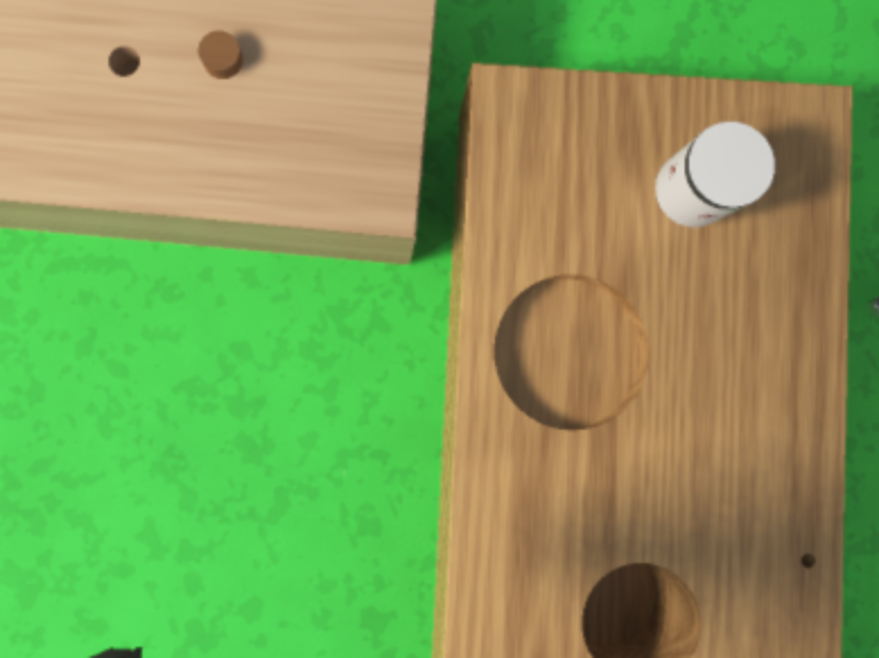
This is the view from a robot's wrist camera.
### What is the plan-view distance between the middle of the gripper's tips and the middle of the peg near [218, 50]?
151 mm

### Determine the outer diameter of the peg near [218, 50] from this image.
11 mm

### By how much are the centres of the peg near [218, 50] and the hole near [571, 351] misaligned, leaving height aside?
124 mm

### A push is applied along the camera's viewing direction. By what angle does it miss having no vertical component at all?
84°

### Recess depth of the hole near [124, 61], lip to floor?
11 mm

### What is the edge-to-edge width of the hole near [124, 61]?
9 mm

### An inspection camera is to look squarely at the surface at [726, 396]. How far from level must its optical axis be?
90°

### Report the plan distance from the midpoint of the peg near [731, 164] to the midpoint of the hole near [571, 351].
58 mm

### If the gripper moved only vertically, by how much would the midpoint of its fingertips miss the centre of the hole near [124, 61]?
162 mm

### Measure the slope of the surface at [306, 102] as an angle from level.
0°

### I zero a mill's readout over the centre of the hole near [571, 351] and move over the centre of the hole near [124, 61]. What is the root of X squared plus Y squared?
145 mm

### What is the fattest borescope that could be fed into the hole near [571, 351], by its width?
43 mm

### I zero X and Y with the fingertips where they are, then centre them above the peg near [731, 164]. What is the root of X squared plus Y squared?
133 mm

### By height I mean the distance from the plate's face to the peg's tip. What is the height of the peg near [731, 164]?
25 mm

